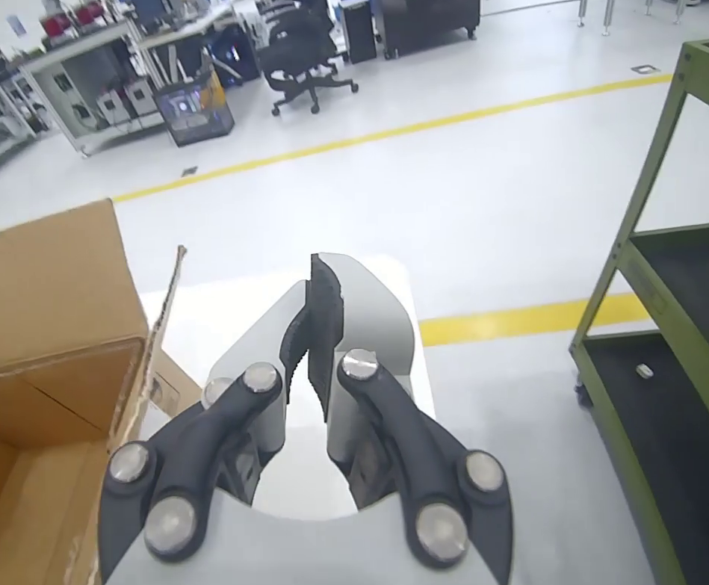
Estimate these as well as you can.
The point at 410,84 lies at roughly 2.65 m from the camera.
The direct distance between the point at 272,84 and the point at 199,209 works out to 1.34 m.
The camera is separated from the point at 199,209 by 2.00 m.
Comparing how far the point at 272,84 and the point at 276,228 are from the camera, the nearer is the point at 276,228.
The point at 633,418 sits 0.79 m from the camera.
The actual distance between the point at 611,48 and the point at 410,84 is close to 1.37 m.
